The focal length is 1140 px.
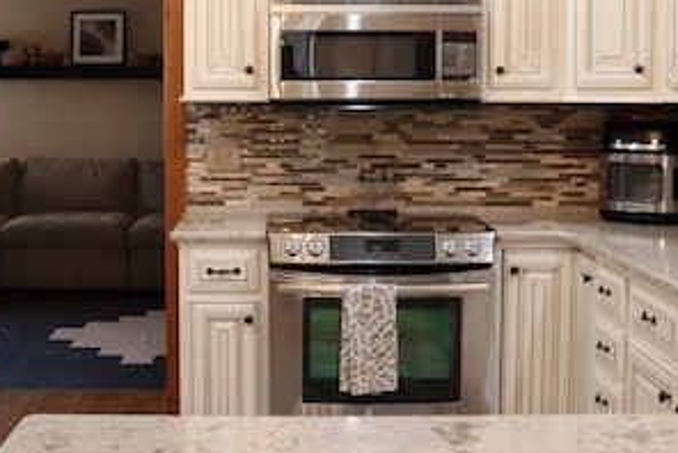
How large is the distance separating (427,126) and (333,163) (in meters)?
0.40

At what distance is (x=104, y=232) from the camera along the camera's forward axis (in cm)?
719

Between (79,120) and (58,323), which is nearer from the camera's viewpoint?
(58,323)

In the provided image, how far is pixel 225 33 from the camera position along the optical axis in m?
4.08

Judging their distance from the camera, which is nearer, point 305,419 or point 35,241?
point 305,419

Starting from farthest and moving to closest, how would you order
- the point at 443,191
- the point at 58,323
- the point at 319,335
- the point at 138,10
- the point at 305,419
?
the point at 138,10, the point at 58,323, the point at 443,191, the point at 319,335, the point at 305,419

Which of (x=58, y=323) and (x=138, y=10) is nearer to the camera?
(x=58, y=323)

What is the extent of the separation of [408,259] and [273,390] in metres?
0.63

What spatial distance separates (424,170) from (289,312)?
39.5 inches

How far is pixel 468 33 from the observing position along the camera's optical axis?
405 cm

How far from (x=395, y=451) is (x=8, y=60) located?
23.2ft

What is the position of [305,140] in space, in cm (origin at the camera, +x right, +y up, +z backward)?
(-13, 34, -447)

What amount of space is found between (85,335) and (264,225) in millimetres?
2470

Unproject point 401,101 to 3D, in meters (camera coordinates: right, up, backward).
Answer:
(0.22, 0.44, -4.07)

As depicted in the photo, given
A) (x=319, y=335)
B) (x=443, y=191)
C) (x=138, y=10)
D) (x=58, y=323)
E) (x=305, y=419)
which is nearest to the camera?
(x=305, y=419)

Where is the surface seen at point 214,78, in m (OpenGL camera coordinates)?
(-0.45, 0.53, -4.09)

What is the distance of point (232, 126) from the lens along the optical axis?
445 centimetres

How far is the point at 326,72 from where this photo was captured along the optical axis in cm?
402

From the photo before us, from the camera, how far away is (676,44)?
12.4ft

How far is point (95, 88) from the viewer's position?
317 inches

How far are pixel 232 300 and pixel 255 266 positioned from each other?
14cm

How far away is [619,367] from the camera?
11.4 ft

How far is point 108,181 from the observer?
7.71m
